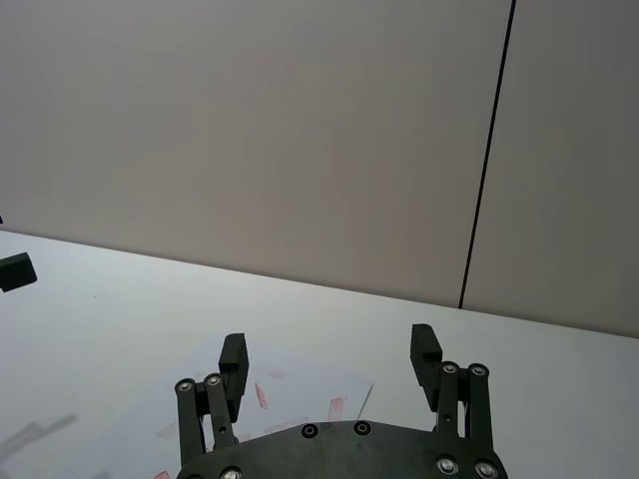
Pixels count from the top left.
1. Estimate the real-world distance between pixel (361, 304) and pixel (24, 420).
39.5 centimeters
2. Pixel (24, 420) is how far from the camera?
37.2 centimeters
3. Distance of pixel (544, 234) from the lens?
46.7 centimeters
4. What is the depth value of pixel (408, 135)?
47.6 centimeters
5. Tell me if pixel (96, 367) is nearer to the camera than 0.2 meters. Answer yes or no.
no
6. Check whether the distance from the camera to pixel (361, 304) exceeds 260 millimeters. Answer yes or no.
yes
